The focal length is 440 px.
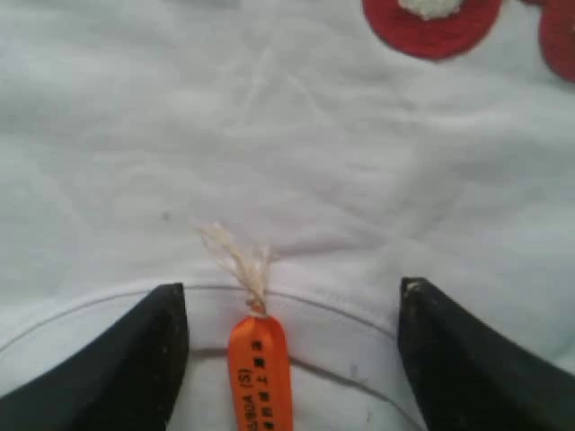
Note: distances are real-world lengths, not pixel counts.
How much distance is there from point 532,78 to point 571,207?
0.038 m

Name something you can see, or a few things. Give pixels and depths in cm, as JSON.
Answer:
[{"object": "orange tag", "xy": [258, 368], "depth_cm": 12.4}]

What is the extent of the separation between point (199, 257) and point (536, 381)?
0.314ft

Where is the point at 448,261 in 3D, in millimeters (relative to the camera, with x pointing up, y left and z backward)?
(-19, -48, -130)

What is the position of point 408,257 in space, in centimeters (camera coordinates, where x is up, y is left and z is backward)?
(-1.8, -3.6, -13.2)

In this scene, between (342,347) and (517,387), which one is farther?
(342,347)

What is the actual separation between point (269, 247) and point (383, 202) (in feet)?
0.122

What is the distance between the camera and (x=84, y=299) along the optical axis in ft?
0.458

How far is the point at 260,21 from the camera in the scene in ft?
0.439

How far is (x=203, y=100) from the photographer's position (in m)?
0.137

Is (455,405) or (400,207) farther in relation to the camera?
(400,207)

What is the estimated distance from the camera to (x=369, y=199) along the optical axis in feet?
0.434

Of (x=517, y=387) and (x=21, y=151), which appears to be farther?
(x=21, y=151)

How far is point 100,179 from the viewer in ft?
0.465

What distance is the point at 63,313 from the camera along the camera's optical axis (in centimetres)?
14.0

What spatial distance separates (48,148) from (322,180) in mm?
88

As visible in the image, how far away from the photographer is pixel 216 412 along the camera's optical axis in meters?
0.132

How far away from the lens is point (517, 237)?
128 millimetres
